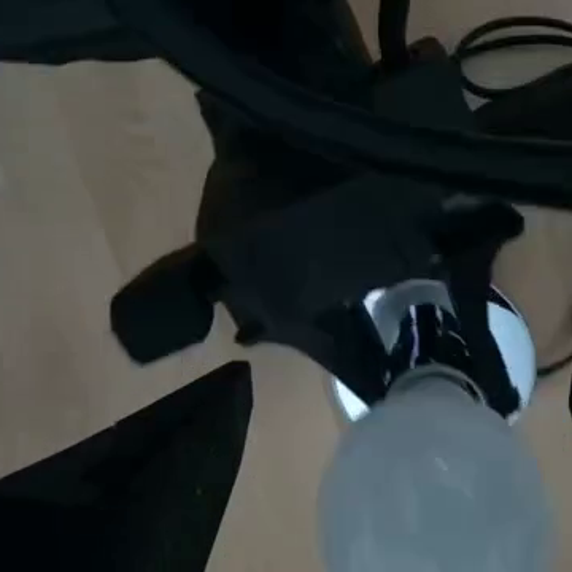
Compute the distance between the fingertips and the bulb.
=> roughly 30mm
